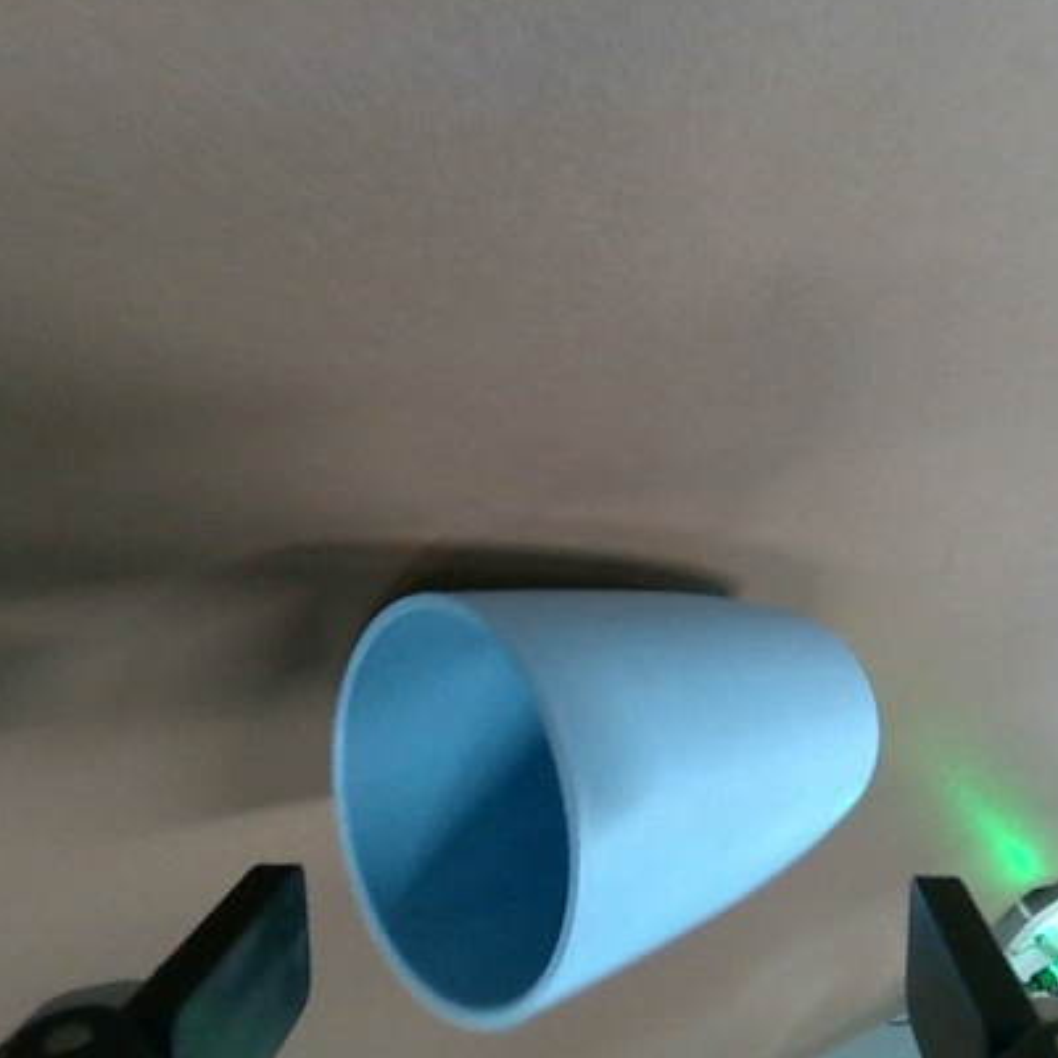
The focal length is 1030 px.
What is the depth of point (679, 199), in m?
0.171
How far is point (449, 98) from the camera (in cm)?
14.0
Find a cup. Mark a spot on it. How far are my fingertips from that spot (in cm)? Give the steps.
Where the fingertips would meet: pixel (608, 930), depth ≈ 16.4 cm
Cup: pixel (579, 771), depth ≈ 16.0 cm
Forward = object depth − fingertip depth = 16.0 − 16.4 = -0.4 cm
Right of the fingertips ≈ -0.4 cm
Down from the fingertips ≈ -2.7 cm
Total distance = √(forward² + right² + down²) = √((-0.4)² + (-0.4)² + (-2.7)²) = 2.8 cm
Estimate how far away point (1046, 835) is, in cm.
66.2
